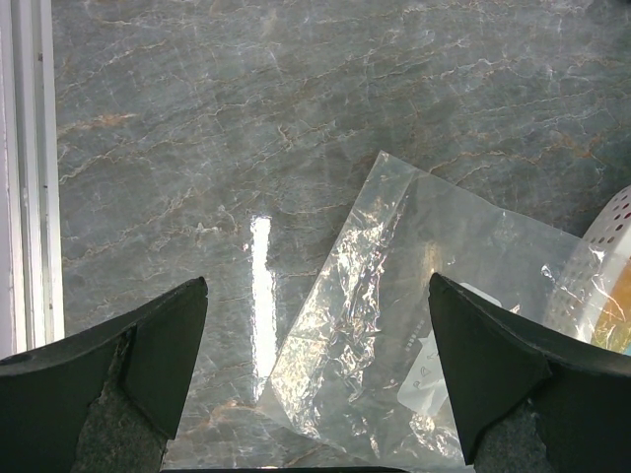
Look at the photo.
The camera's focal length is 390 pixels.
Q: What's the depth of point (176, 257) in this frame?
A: About 34.7 cm
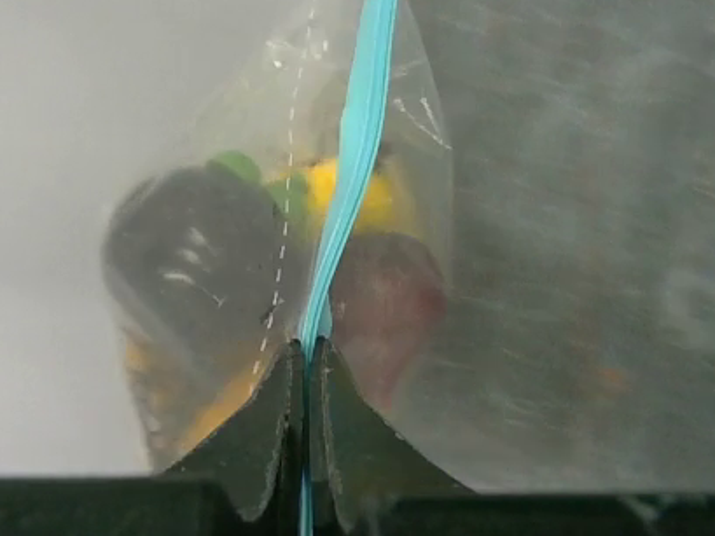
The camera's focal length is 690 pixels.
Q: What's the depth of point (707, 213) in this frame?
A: About 33.5 cm
